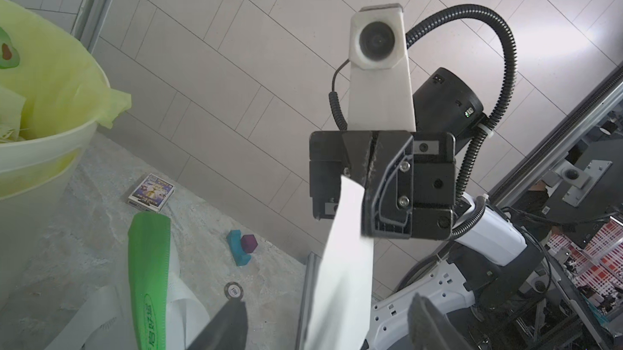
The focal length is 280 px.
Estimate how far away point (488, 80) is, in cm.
64.2
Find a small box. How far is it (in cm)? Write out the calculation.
Pixel: (153, 192)
Edges: (138, 185), (164, 203)
Size in the image = sqrt((164 - 138)**2 + (203 - 185)**2) = 32 px
Real size ~ 6.4 cm
Depth = focal length * real size / size in the image = 280 * 6.4 / 32 = 56.0 cm
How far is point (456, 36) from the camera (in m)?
0.62
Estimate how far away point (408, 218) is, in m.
0.19
